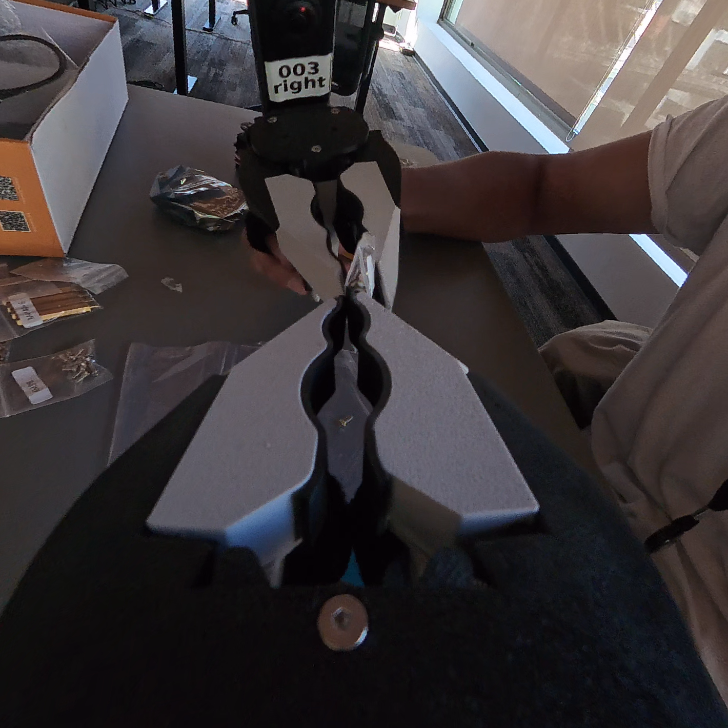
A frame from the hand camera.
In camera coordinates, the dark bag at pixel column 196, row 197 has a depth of 358 mm.
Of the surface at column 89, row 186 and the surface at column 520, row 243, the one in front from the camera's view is the surface at column 89, row 186.
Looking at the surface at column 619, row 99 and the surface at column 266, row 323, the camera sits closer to the surface at column 266, row 323.
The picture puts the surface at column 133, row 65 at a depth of 2356 mm.
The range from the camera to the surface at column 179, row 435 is 80 mm.
